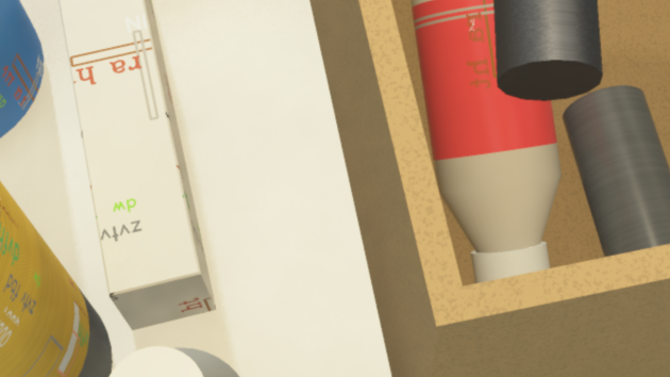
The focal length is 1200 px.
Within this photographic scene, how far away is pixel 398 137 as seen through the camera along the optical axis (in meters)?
0.27

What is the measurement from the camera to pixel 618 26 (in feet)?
1.75

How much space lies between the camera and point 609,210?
1.529 ft

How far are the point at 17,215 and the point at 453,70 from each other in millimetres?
171

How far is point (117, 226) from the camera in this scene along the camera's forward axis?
0.46m

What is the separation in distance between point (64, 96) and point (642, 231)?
0.839 feet

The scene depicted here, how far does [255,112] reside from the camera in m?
0.53

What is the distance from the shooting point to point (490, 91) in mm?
446

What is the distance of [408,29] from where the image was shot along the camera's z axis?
1.758 feet

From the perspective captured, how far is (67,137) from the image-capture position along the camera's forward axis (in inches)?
20.67

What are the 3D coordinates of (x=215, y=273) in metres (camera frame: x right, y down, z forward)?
(-0.049, 0.035, 0.497)

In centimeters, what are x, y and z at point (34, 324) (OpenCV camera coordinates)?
(-9.5, 4.3, 38.6)

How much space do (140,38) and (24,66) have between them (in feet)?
0.18

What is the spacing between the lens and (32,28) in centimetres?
52.3

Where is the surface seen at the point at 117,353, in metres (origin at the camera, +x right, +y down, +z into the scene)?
(-0.087, 0.066, 0.485)
